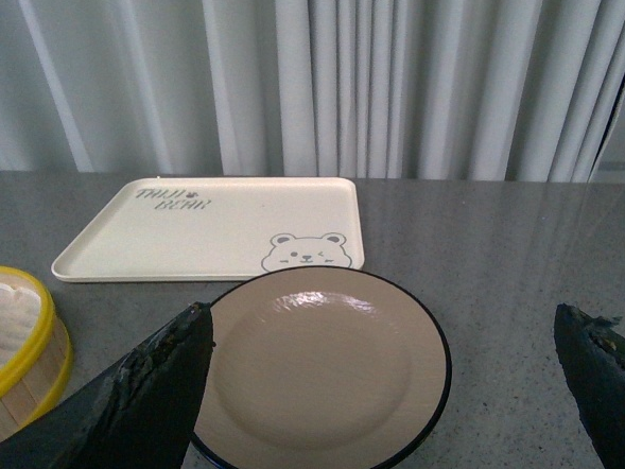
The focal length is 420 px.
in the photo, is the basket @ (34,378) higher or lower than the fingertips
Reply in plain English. The basket @ (34,378) is lower in the photo.
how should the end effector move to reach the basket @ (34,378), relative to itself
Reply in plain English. The fingertips will meet the basket after a gripper-frame move of 249 millimeters to the left, 202 millimeters down and 146 millimeters forward.
